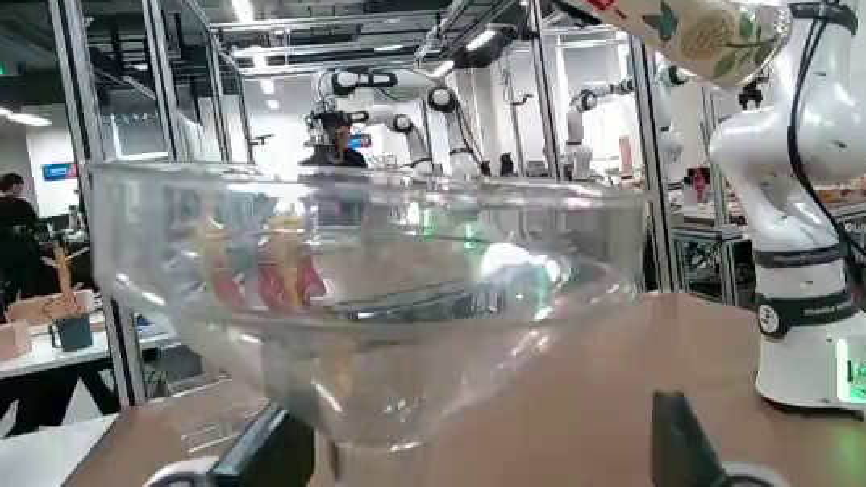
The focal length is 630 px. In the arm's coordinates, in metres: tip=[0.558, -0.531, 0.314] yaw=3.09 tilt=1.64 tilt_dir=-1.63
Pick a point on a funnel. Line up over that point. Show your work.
Funnel: pixel (363, 289)
Going straight down, the gripper lands at: (485, 402)
Error right in the image: about -0.012 m
Error up in the image: about -0.048 m, ignoring height (the point only appears above the landing spot because of the viewpoint)
Image right, in the arm's axes = (cos(yaw), sin(yaw)) = (cos(3.09), sin(3.09)) = (-0.999, 0.052)
Image up, in the arm's axes = (-sin(yaw), cos(yaw)) = (-0.052, -0.999)
Move = error right * image right + error up * image up = -0.012 * (-0.999, 0.052) + (-0.048) * (-0.052, -0.999) = (0.014, 0.047) m
Goal = tip + move = (0.558, -0.531) + (0.014, 0.047) = (0.572, -0.484) m
Length of the move = sqrt(0.014^2 + 0.047^2) = 0.049 m
Lined up before moving (within 0.02 m)? 0.049 >= 0.02, so no
